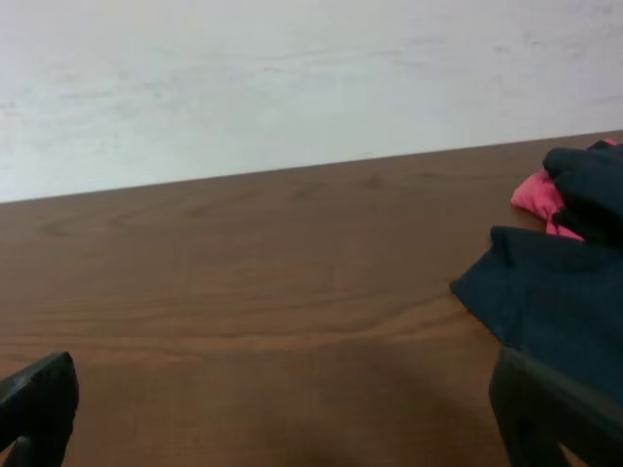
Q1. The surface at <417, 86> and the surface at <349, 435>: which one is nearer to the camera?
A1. The surface at <349, 435>.

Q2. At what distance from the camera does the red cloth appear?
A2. 43 centimetres.

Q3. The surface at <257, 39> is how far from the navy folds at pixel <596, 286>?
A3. 43 centimetres.

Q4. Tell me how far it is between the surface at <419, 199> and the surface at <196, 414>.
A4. 34 centimetres.

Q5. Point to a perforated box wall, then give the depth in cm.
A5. Perforated box wall not visible.

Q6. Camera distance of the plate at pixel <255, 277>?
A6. No plate in view.

